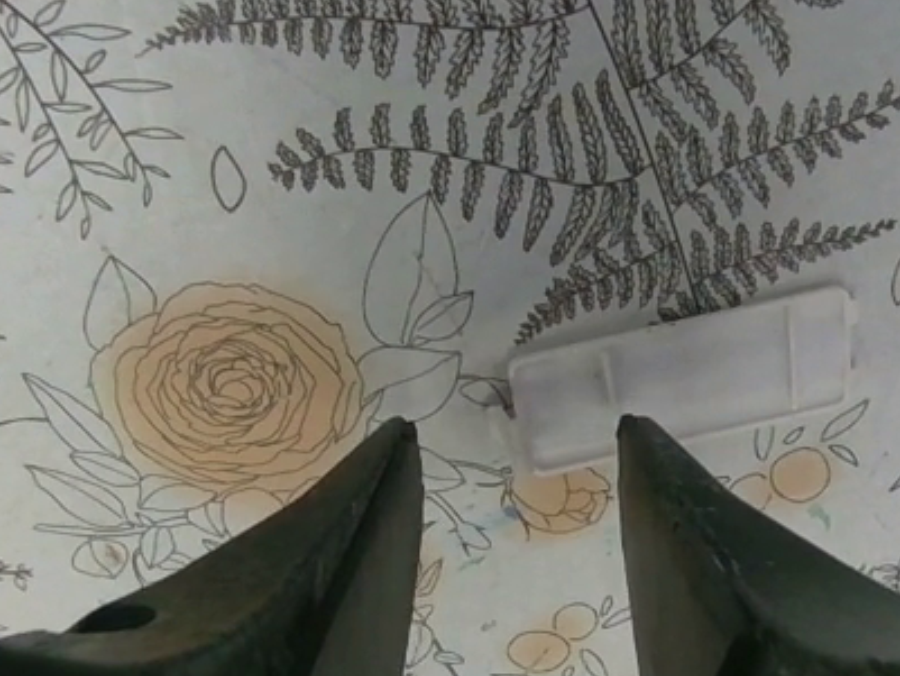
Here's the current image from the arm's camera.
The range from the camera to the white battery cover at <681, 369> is 15.5 cm.
